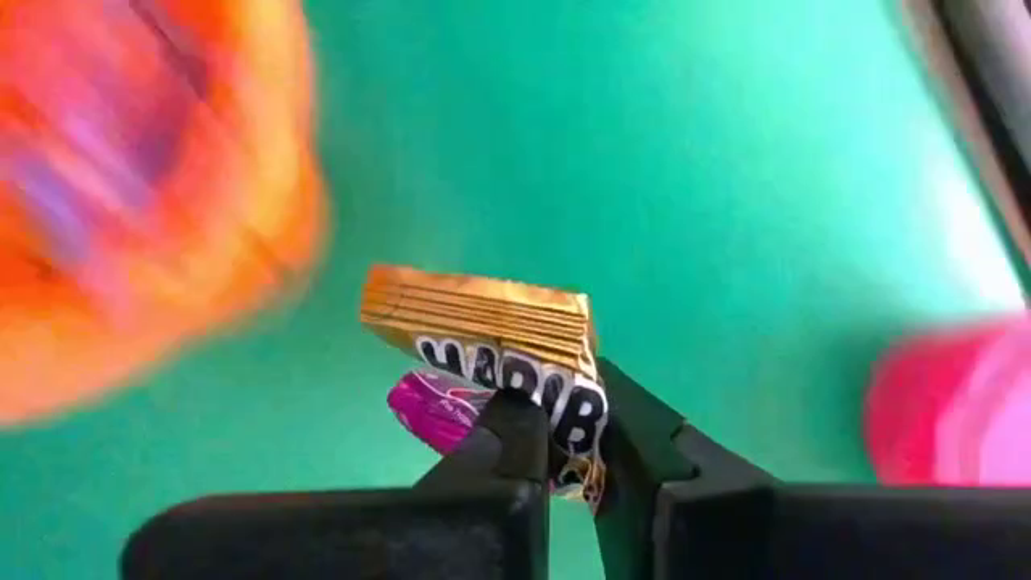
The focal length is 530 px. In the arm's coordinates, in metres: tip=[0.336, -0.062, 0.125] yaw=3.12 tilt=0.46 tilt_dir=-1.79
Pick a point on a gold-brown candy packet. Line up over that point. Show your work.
Gold-brown candy packet: at (480, 319)
Going straight down, the gripper lands at: (519, 358)
Error right in the picture: about -0.020 m
Error up in the picture: about 0.013 m
Picture right, in the arm's axes = (cos(yaw), sin(yaw)) = (cos(3.12), sin(3.12)) = (-1.000, 0.022)
Picture up, in the arm's axes = (-sin(yaw), cos(yaw)) = (-0.022, -1.000)
Move = error right * picture right + error up * picture up = -0.020 * (-1.000, 0.022) + 0.013 * (-0.022, -1.000) = (0.020, -0.013) m
New position = tip + move = (0.336, -0.062) + (0.020, -0.013) = (0.356, -0.075) m
Distance to move = sqrt(0.020^2 + (-0.013)^2) = 0.024 m
Lined up before the move (within 0.02 m)? 0.024 >= 0.02, so no
